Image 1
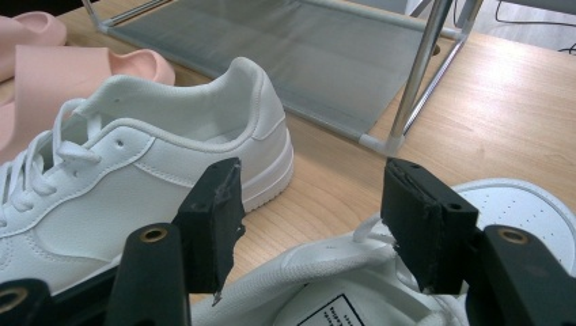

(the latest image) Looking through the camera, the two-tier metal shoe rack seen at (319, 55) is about 15.3 inches away.
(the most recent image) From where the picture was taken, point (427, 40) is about 7.4 inches away.
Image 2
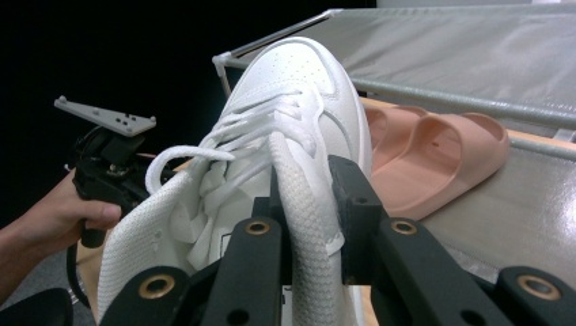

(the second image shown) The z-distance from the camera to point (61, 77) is 36.2 inches.
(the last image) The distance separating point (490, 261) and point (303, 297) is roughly 12.4 inches.
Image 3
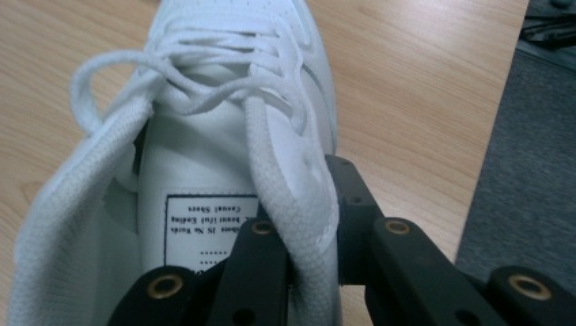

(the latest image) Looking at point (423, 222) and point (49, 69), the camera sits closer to point (423, 222).
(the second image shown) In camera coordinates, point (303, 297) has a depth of 2.9 inches.
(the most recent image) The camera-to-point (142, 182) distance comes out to 4.4 inches.
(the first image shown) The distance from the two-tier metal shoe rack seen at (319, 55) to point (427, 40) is 8.5 inches.
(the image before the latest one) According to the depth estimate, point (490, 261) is 11.9 inches from the camera.
